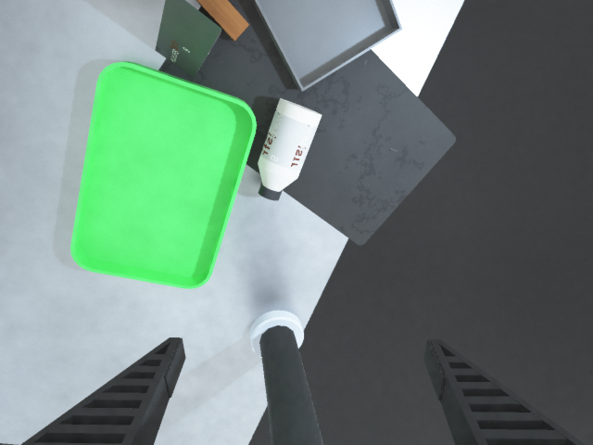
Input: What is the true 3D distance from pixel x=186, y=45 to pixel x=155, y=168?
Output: 16.7cm
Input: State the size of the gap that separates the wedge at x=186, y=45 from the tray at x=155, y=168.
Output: 0.6cm
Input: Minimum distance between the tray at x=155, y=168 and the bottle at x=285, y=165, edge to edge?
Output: 1.5cm
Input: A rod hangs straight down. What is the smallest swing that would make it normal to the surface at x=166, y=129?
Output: 0°
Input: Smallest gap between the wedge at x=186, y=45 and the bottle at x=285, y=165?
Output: 9.6cm
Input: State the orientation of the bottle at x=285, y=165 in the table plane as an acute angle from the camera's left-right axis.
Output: 69°
